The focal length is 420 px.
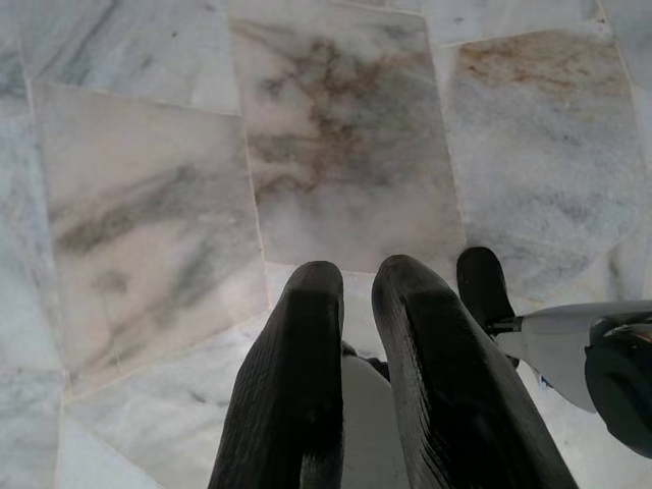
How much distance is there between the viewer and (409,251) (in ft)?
2.144

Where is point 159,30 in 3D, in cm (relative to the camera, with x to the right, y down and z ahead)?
(-27.3, -34.7, 65.4)

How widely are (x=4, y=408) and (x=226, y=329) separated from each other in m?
0.361

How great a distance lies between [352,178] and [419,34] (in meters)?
0.262

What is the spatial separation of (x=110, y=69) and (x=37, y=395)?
0.523m

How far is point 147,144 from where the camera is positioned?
64.8 centimetres

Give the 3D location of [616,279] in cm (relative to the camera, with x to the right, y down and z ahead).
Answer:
(46.4, 5.3, 66.4)

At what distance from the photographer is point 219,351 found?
64.3cm

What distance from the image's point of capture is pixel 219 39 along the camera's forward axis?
0.655 m

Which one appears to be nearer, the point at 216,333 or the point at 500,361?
the point at 500,361

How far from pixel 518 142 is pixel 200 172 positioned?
1.679 ft

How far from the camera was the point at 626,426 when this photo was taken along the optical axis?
279 millimetres

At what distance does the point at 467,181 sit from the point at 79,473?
758 millimetres

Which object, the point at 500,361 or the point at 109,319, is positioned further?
the point at 109,319

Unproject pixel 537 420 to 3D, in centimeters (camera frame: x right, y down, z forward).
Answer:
(3.1, 2.6, 6.1)

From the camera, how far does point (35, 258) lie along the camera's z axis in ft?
2.105

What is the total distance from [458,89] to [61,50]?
640 mm

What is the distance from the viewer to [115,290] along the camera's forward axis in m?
0.642

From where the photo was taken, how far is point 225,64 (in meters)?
0.653

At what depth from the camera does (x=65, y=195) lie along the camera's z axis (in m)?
0.645

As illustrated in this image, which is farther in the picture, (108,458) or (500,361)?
(108,458)
